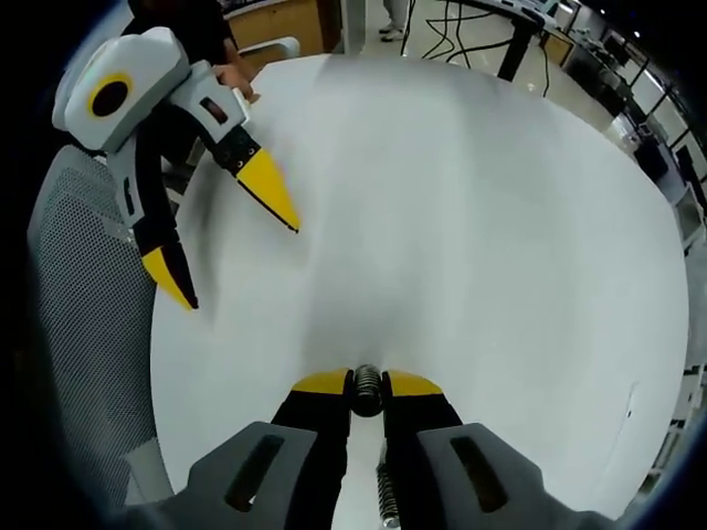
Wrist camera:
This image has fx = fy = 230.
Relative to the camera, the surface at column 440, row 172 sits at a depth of 17.5cm.
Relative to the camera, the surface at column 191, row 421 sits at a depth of 13.0cm.
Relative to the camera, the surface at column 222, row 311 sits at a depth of 15.3cm.
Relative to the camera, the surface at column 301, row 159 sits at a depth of 18.3cm.
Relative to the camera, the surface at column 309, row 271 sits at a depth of 15.9cm.
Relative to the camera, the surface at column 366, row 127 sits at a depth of 19.0cm.
